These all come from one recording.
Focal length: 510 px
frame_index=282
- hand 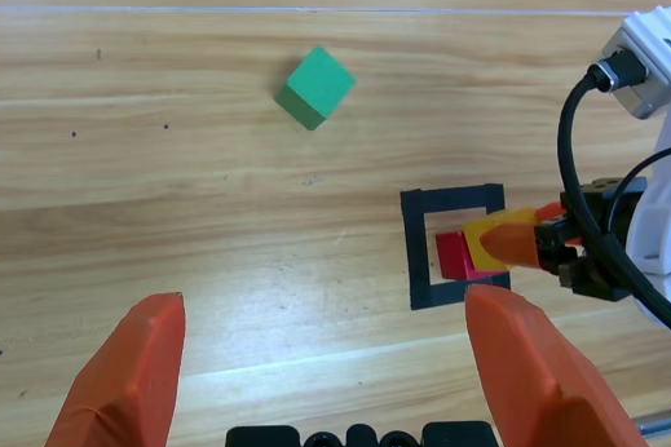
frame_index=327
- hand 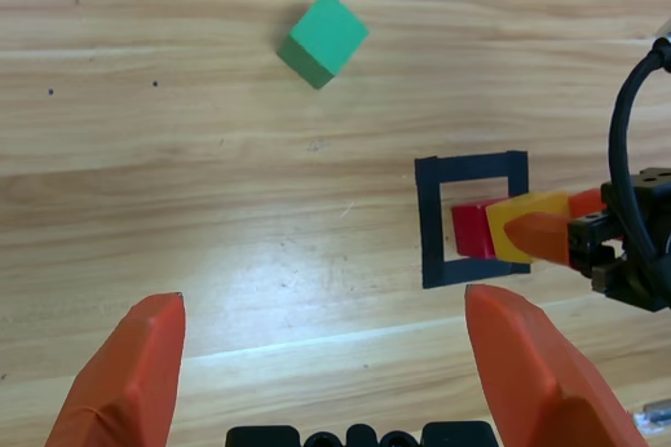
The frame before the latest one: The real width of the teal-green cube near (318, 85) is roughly 54 mm.
